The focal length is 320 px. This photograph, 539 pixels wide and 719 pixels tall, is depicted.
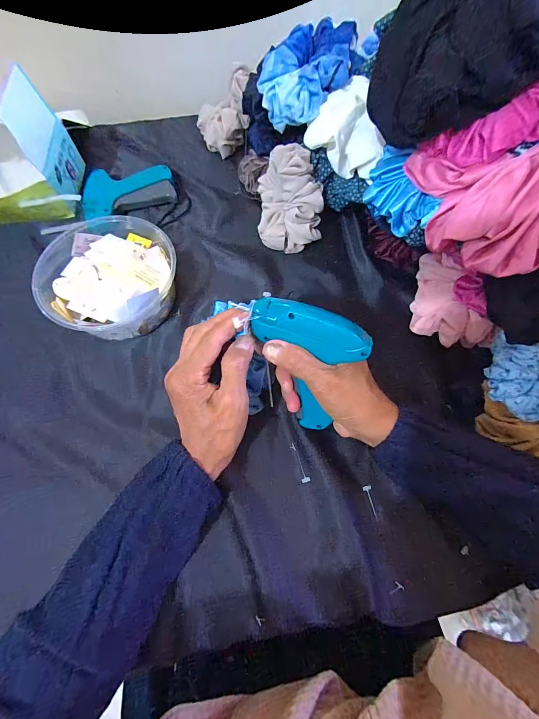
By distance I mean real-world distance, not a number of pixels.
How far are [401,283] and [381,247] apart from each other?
5.6 centimetres

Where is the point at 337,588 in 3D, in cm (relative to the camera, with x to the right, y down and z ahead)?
(5.8, 19.4, 27.1)

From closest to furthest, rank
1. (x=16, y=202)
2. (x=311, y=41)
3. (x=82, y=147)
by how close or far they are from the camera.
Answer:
(x=311, y=41), (x=16, y=202), (x=82, y=147)

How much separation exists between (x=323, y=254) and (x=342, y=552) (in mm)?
335

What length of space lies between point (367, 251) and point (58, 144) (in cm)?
42.4

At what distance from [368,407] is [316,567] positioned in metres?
0.146

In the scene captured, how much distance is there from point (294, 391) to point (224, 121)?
1.317ft

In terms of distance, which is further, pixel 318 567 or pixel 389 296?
pixel 389 296

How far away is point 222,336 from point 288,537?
188 millimetres

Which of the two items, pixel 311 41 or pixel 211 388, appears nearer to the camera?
pixel 211 388

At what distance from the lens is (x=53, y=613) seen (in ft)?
0.711

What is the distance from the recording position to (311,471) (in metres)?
0.307

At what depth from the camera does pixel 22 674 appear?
0.201m

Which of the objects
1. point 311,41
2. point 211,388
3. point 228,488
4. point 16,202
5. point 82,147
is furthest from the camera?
point 82,147

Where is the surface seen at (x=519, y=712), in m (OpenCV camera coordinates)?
(0.137, 0.194, 0.176)

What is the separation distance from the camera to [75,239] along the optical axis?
0.358m

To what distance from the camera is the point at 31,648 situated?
0.680ft

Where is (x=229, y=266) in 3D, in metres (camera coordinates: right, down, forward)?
(-0.051, -0.121, 0.413)

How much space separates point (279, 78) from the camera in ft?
1.149

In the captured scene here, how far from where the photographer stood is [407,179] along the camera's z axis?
284mm

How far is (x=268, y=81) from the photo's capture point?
35.6 centimetres

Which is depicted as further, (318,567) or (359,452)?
(359,452)

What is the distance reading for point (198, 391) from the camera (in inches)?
9.90
